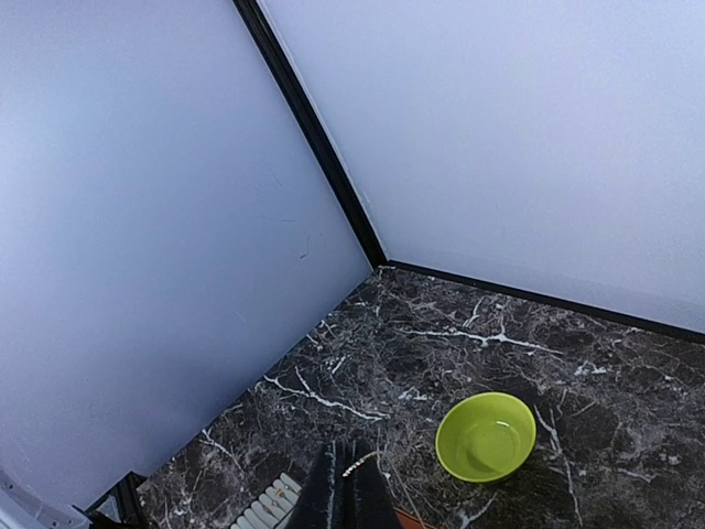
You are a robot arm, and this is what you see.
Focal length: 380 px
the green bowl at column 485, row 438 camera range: 396 mm.
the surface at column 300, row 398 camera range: 609 mm.
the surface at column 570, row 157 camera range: 396 mm.
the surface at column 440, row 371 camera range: 529 mm.
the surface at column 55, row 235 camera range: 488 mm.
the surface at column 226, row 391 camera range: 717 mm.
